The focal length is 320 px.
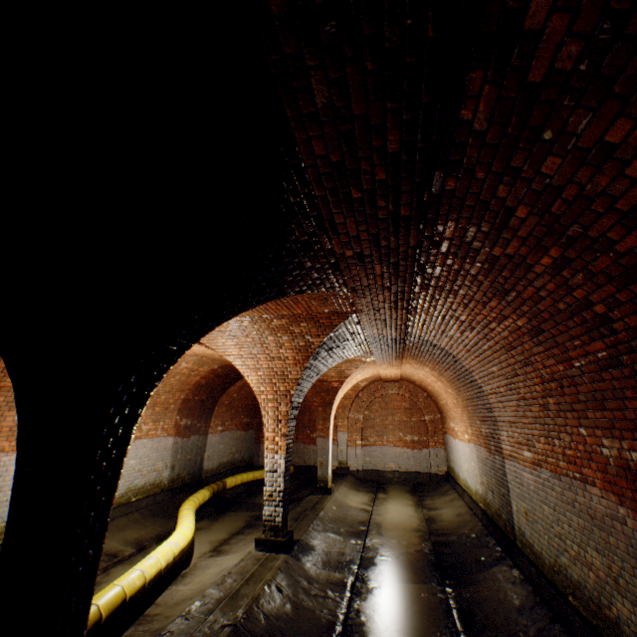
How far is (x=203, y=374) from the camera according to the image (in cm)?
1120

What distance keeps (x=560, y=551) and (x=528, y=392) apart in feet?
7.33

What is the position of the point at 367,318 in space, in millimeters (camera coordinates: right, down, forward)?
(866, 9, 5598)

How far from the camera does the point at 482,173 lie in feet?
7.33

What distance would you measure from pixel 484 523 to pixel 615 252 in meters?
8.63

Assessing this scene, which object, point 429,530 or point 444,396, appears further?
point 444,396

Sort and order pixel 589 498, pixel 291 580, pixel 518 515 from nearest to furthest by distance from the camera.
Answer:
1. pixel 589 498
2. pixel 291 580
3. pixel 518 515

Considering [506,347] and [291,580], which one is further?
[291,580]

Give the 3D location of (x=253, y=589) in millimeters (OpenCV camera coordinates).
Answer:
(-1022, 4251, 4992)

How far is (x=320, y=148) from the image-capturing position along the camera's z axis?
2.02 m

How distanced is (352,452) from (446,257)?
1419 centimetres

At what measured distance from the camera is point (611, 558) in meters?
3.43

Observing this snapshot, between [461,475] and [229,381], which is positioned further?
[229,381]

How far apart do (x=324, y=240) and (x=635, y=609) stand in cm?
476

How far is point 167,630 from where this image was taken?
4.04 meters

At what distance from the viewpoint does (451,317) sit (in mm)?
5074

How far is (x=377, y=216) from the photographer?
271 centimetres

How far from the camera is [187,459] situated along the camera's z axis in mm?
11508

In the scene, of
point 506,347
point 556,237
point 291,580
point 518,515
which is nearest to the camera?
point 556,237

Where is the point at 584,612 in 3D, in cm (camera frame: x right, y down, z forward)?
(336, 372, 402)

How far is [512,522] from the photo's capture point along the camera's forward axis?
255 inches

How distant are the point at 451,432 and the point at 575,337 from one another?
35.8 feet

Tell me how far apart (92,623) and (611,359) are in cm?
652
